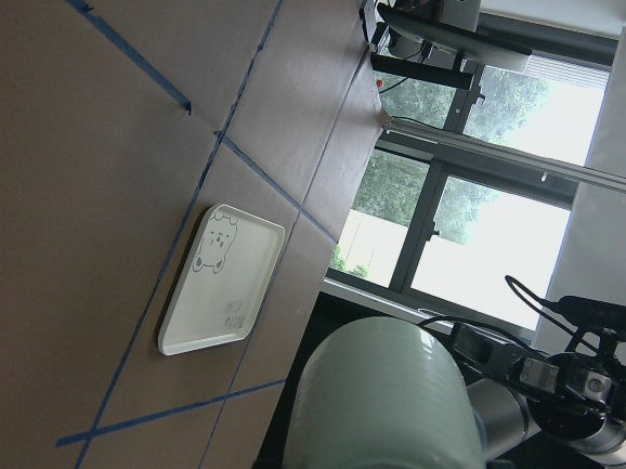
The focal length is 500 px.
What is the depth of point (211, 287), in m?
0.779
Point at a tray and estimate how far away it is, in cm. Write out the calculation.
Pixel: (212, 311)
Opposite edges: (199, 348), (248, 213)
Size in pixels = √((248 − 199)² + (348 − 213)²) = 144 px
True size ≈ 22.6 cm
Distance = focal length × true size ÷ size in pixels = 500 × 22.6 ÷ 144 = 78.5 cm
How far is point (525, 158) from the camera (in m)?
1.369
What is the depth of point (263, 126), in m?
0.777
